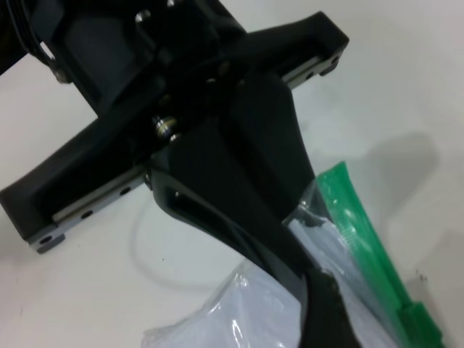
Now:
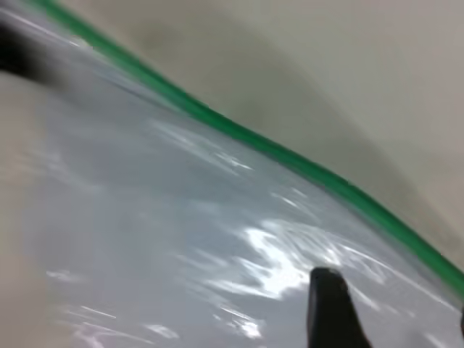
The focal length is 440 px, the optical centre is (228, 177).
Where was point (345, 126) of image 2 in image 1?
out of view
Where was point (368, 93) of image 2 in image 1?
out of view
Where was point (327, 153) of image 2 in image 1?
out of view
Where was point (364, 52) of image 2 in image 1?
out of view
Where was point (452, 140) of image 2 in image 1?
out of view
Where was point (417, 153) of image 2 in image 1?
out of view
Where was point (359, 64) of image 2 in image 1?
out of view
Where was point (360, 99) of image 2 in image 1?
out of view
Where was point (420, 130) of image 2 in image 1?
out of view
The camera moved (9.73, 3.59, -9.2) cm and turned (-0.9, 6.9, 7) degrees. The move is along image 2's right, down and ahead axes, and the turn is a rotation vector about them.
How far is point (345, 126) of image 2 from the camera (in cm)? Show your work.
In image 1: out of view, so can't triangulate
Depth: about 26.7 cm
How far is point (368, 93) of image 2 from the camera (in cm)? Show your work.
In image 1: out of view, so can't triangulate
Depth: about 26.7 cm
